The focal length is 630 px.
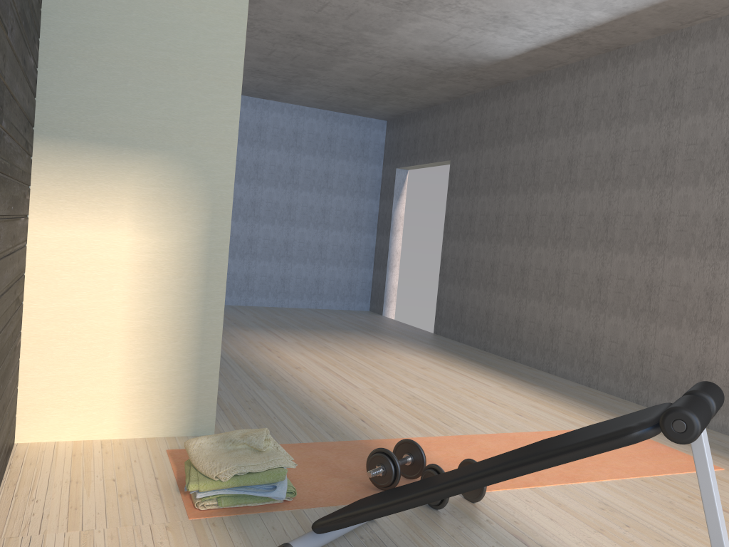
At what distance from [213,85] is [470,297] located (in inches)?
175

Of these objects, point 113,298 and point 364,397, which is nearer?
point 113,298

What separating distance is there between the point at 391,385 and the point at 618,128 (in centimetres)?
275

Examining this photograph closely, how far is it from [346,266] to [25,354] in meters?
6.40

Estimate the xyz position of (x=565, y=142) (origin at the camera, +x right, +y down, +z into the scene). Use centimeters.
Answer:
(179, -117, 563)

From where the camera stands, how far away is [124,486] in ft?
8.07

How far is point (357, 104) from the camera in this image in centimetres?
816

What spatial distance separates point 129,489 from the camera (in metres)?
2.44

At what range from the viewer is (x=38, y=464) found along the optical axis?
2.59 m

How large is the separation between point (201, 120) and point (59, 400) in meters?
1.45

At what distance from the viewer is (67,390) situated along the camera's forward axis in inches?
113

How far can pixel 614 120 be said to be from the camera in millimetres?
5121

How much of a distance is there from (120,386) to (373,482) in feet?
4.18

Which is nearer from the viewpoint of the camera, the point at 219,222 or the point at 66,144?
the point at 66,144

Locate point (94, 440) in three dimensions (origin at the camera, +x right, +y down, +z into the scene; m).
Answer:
(-1.25, 0.78, 2.93)

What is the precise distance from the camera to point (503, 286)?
6.33m

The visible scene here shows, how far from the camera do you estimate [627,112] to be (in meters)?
4.99

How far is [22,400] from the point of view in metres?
2.80

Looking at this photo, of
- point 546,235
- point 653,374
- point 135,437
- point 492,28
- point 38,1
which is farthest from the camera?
point 546,235

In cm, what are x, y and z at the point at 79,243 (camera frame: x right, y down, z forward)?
(-128, -13, 284)

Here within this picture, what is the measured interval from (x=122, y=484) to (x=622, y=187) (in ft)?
13.8

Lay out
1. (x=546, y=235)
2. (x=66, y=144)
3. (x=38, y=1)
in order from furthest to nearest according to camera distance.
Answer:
(x=546, y=235) → (x=66, y=144) → (x=38, y=1)

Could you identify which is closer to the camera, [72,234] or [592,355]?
[72,234]
